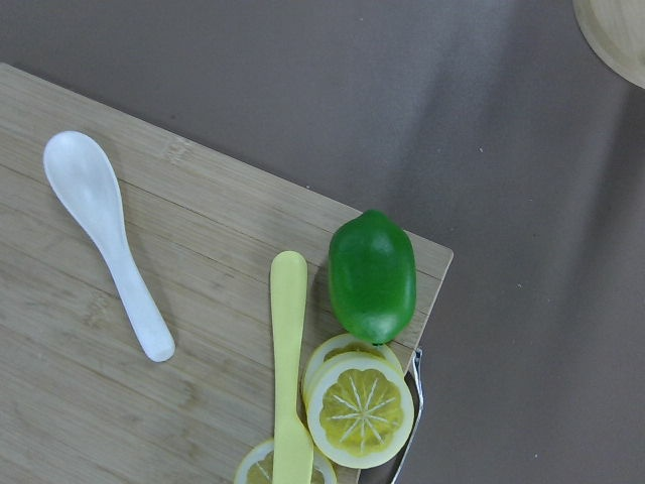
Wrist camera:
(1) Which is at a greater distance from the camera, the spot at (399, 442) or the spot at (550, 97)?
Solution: the spot at (550, 97)
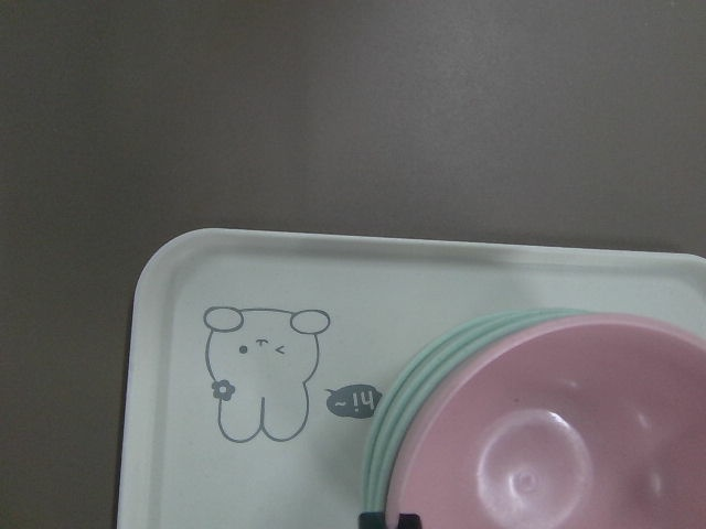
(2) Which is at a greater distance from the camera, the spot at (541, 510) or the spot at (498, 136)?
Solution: the spot at (498, 136)
